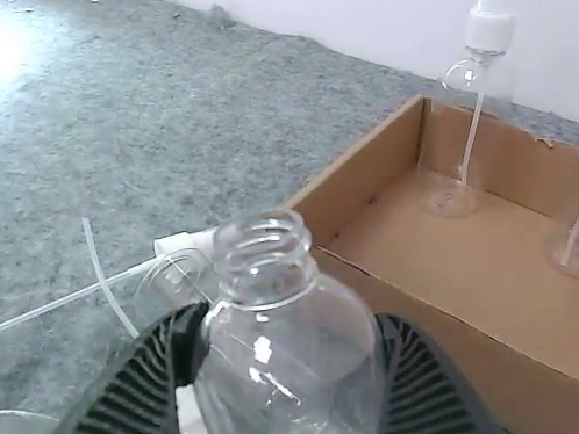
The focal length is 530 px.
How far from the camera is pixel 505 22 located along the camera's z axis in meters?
0.253

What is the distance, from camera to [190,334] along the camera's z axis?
11.5cm

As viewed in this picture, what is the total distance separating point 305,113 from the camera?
0.397 m

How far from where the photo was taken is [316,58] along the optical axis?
18.20 inches

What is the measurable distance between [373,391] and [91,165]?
0.966 ft

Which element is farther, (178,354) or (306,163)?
(306,163)

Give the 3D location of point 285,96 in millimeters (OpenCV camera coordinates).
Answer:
(-3, -95, 413)

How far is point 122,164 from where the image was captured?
35.3 centimetres

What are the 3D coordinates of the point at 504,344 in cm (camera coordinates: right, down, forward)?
(7.9, 4.7, 19.4)

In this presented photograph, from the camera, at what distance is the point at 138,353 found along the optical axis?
104mm

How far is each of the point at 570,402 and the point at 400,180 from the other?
178 mm

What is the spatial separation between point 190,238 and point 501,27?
18.8 centimetres

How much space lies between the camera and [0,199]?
330 millimetres

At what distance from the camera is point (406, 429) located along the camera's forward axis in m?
0.089

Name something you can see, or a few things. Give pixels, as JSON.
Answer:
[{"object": "clear bottle", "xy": [283, 370]}]

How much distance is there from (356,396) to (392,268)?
7.16 inches

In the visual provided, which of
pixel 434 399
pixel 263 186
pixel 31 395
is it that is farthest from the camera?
pixel 263 186

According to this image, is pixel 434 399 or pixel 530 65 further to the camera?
pixel 530 65
